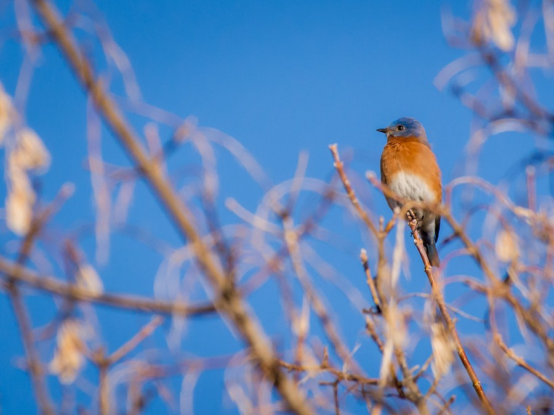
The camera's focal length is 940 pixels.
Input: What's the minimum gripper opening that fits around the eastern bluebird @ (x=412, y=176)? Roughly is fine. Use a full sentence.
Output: The breadth of the eastern bluebird @ (x=412, y=176) is about 2 in.
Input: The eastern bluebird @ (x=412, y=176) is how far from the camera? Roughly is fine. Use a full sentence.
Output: From the viewpoint of this photo, the eastern bluebird @ (x=412, y=176) is 35 in away.
